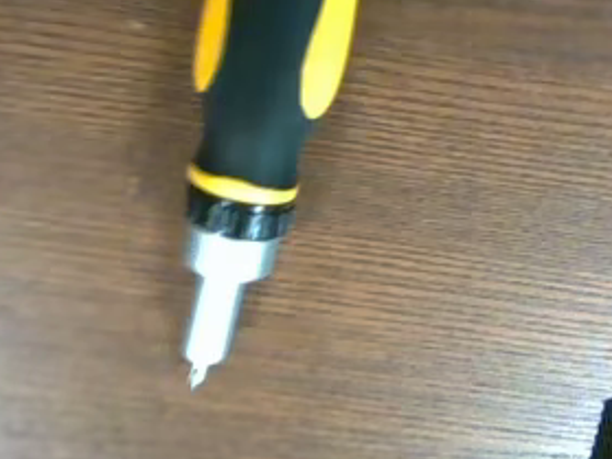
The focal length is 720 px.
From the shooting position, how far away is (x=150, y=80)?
162mm

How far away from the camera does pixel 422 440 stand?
0.631 feet

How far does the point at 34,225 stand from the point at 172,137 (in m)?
0.04

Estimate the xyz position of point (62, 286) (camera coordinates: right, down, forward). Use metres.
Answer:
(-0.061, 0.014, 0.175)

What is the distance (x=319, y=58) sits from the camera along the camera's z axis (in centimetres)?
13.6

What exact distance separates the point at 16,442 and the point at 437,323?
4.47 inches

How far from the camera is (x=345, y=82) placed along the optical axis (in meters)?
0.17

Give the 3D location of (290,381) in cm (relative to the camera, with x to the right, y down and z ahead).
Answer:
(-0.4, 3.9, 18.5)

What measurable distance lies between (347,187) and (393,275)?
0.03 meters

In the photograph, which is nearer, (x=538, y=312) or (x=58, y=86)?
(x=58, y=86)

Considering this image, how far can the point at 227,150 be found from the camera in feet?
0.47

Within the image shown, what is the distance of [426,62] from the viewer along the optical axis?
0.543 feet

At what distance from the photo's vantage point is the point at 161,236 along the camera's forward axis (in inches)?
6.80

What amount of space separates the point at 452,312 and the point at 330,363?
0.03 metres

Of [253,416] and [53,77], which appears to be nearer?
[53,77]

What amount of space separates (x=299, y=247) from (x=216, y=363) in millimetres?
37

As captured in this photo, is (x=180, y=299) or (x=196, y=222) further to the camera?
(x=180, y=299)

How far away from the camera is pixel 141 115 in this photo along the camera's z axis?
0.16 metres

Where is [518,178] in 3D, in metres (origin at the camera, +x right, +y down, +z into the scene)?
(0.051, -0.012, 0.174)

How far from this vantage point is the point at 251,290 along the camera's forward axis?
0.584 ft
